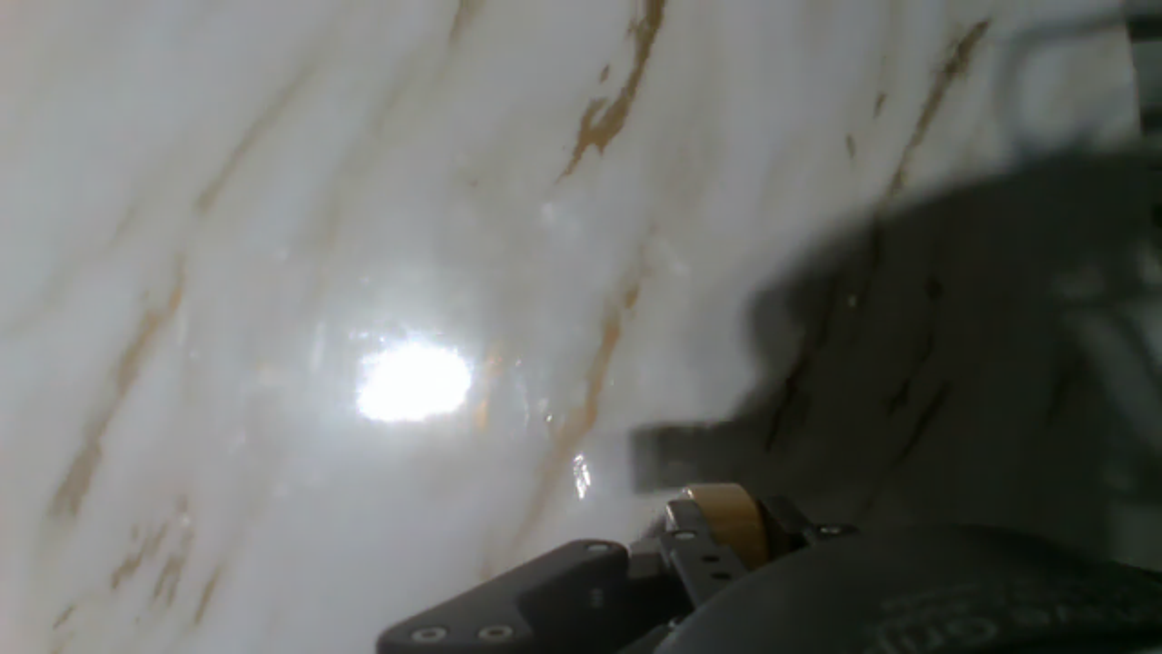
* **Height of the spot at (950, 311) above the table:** 0.0 cm
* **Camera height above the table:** 37.9 cm
